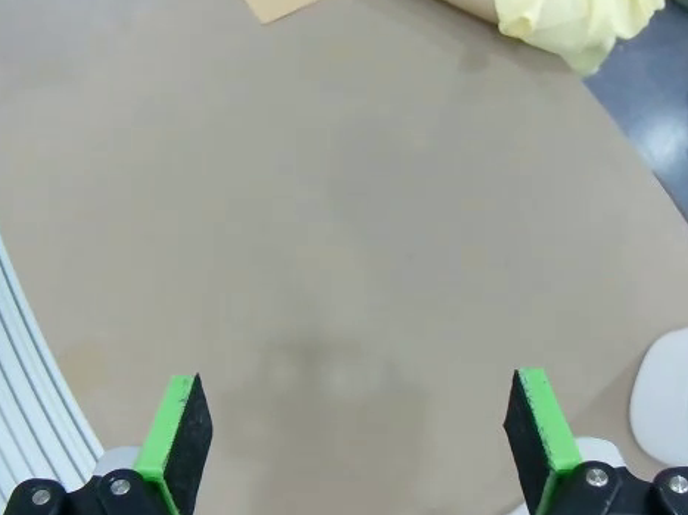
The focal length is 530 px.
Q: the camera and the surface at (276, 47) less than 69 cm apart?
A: Yes.
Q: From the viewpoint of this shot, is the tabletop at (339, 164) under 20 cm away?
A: No.
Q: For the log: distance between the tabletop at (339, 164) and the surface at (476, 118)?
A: Just about 14.5 cm.
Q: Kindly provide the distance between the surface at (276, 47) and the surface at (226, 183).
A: 15.2 cm or so.
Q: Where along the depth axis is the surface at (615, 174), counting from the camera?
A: 49.8 cm.
